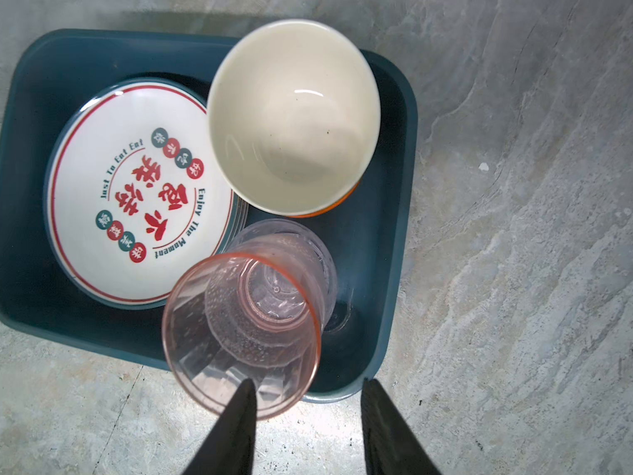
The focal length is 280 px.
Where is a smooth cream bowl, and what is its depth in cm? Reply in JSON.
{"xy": [294, 97], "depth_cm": 22.1}
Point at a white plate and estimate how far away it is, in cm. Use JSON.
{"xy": [139, 192], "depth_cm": 27.6}
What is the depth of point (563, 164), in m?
0.254
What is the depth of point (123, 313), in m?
0.282
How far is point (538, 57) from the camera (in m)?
0.261
